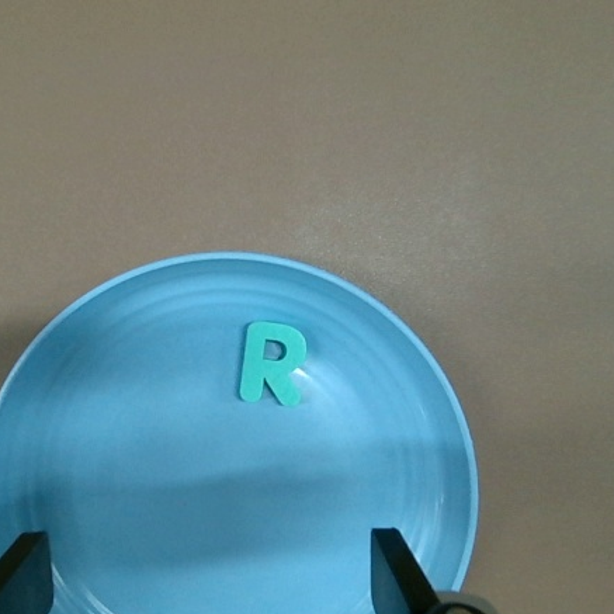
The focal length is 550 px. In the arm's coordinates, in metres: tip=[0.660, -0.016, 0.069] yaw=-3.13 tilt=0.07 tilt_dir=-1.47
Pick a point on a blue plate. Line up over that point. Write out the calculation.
Blue plate: pixel (77, 450)
Where the gripper would land: (221, 471)
Offset right in the image: about -0.061 m
Offset up in the image: about 0.011 m
Image right, in the arm's axes = (cos(yaw), sin(yaw)) = (cos(-3.13), sin(-3.13)) = (-1.000, -0.012)
Image up, in the arm's axes = (-sin(yaw), cos(yaw)) = (0.012, -1.000)
Move = offset right * image right + offset up * image up = -0.061 * (-1.000, -0.012) + 0.011 * (0.012, -1.000) = (0.061, -0.010) m
Goal = tip + move = (0.660, -0.016) + (0.061, -0.010) = (0.721, -0.026) m
Distance to move = sqrt(0.061^2 + (-0.010)^2) = 0.062 m
Lined up to begin with (within 0.02 m)? 0.062 >= 0.02, so no
